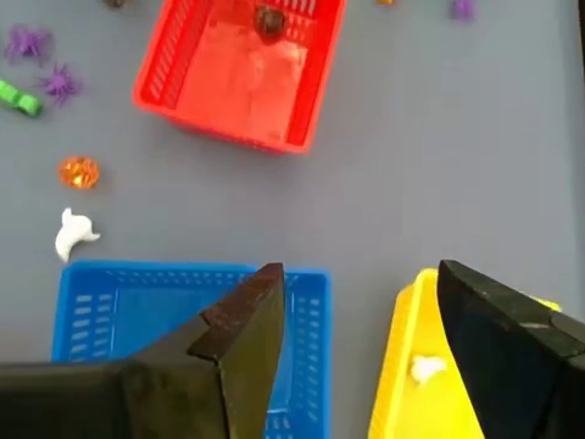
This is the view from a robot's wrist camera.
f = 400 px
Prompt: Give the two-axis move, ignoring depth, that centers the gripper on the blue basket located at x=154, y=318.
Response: Left by 12.6 centimetres and down by 10.4 centimetres

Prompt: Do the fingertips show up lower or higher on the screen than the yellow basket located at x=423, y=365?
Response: Higher

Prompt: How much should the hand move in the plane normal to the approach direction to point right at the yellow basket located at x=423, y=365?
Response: Right by 6.6 centimetres and down by 15.3 centimetres

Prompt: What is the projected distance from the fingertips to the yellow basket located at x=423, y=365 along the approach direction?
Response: Around 14.4 centimetres

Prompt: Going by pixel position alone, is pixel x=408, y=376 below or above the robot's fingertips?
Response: Below

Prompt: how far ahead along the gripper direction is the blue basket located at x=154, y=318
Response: Around 13.2 centimetres

